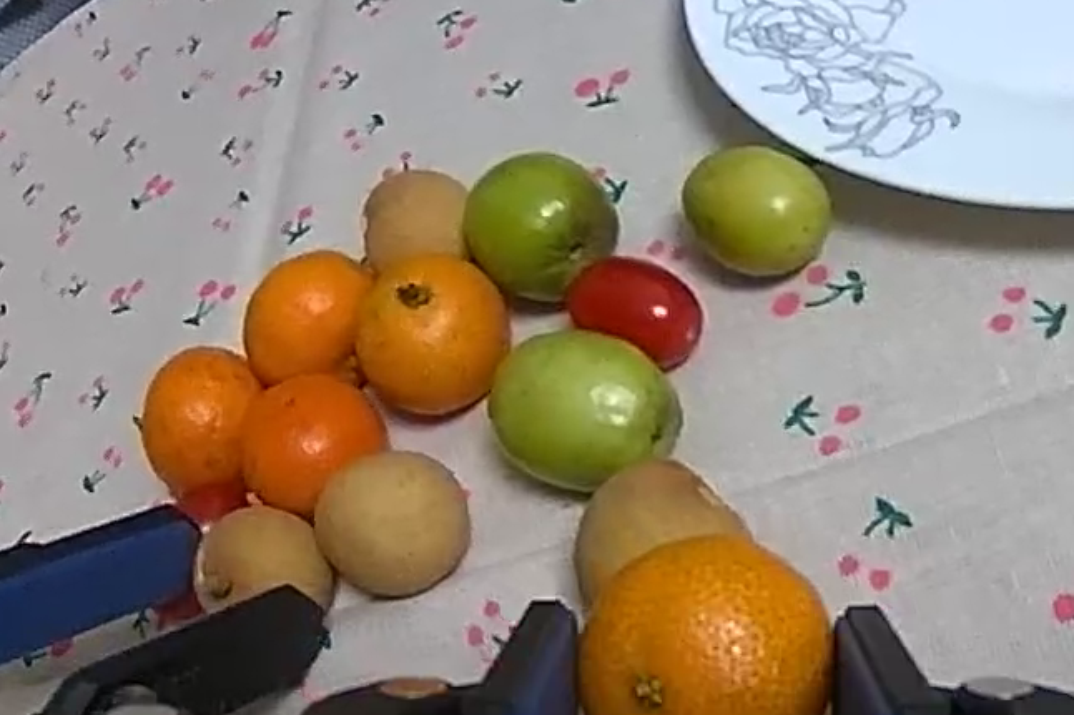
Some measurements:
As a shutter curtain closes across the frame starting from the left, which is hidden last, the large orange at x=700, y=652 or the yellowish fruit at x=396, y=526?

The large orange

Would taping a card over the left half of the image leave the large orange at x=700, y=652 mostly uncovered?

Yes

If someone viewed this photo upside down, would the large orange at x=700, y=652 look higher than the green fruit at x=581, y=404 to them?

Yes

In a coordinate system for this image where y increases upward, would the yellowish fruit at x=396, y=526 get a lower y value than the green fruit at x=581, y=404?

Yes

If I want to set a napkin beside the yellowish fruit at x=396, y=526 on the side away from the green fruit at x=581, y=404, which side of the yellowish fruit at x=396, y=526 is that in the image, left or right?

Left

